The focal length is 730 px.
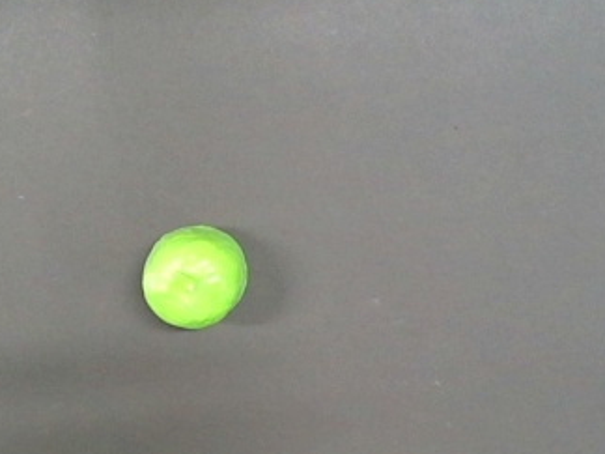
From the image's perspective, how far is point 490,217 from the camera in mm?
575

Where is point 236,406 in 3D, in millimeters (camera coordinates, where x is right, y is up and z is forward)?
(-55, -149, 588)

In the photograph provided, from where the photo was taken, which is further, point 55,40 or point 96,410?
point 96,410

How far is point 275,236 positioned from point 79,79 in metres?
0.19

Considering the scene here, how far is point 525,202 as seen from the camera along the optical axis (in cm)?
57.5

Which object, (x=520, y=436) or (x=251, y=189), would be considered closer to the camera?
(x=251, y=189)

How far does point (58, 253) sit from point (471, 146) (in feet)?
1.09

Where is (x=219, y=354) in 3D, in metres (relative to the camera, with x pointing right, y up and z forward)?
(-0.068, -0.104, 0.582)

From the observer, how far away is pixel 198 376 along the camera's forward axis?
58.4cm

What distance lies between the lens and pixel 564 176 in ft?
1.88

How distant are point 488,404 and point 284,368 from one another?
0.564ft

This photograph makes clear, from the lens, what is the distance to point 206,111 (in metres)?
0.56

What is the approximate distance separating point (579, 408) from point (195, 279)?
341 millimetres

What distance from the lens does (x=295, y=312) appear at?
0.58 meters

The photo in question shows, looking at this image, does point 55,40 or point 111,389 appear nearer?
point 55,40

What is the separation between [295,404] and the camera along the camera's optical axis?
590 mm

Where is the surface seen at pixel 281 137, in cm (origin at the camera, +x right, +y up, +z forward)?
(-1.7, 6.7, 56.0)

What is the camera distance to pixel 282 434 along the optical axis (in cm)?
59.3

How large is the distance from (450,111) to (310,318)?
192 mm

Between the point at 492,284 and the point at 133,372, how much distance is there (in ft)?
0.98

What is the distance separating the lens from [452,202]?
57.3 centimetres
